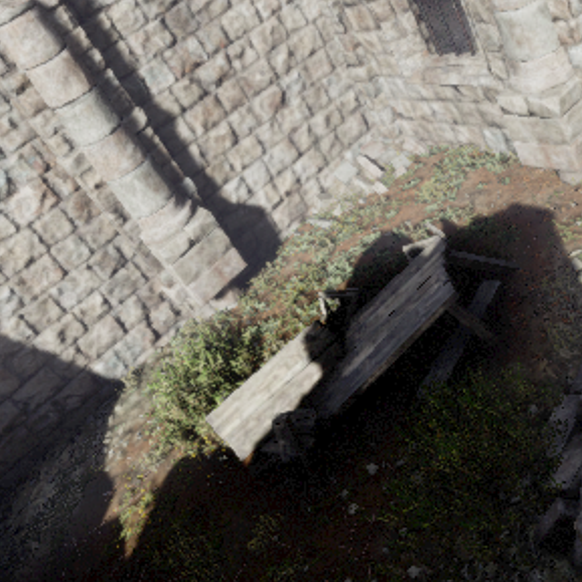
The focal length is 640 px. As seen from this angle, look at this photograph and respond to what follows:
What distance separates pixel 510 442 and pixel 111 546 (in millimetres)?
5159

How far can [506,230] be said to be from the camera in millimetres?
8981

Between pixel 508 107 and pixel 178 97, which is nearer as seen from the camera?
pixel 508 107

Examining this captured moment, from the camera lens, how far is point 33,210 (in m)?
9.62

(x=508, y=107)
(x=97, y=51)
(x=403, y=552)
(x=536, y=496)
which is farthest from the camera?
(x=97, y=51)

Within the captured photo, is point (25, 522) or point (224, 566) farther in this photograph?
point (25, 522)

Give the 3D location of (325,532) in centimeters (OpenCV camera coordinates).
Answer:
(41, 244, 715)

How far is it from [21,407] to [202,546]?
432 cm

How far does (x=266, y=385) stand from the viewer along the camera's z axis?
8543 millimetres

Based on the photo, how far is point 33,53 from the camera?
8.40 meters

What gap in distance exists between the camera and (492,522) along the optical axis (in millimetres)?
5640

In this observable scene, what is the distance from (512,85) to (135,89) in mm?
5580

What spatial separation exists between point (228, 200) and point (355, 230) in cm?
225

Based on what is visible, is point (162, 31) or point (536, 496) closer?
point (536, 496)

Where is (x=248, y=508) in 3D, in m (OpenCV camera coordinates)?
(-0.43, 2.41, 7.95)

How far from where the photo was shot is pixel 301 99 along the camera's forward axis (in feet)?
36.9

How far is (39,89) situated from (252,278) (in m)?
4.51

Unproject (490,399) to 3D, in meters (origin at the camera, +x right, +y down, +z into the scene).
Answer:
(2.23, 1.15, 7.15)

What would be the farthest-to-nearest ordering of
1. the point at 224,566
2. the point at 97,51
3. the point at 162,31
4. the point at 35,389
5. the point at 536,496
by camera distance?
the point at 35,389
the point at 162,31
the point at 97,51
the point at 224,566
the point at 536,496

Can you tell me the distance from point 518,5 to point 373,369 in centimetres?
469

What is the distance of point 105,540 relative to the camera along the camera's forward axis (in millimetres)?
8856

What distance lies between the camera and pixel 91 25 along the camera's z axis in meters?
9.15

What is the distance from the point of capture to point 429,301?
289 inches
